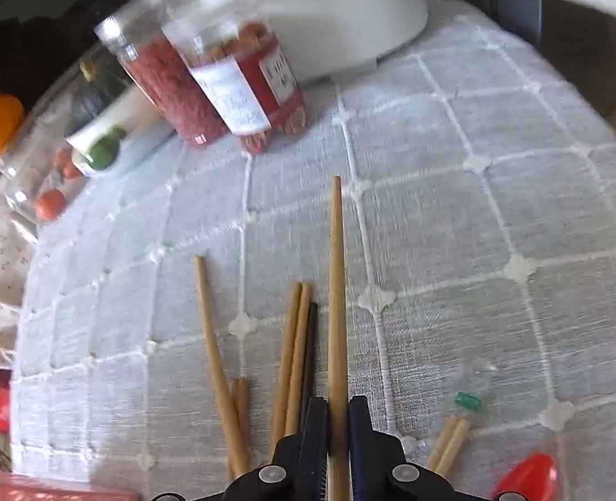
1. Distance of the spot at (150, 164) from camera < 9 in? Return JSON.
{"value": false}
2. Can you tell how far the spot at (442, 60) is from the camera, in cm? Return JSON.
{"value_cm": 23.5}
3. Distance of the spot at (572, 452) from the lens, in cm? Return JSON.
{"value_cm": 8.9}
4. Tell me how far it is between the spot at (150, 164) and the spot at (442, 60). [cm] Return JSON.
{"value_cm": 27.4}
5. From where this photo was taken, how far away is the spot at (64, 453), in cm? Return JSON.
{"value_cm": 18.5}
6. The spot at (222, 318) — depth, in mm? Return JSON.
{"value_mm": 185}
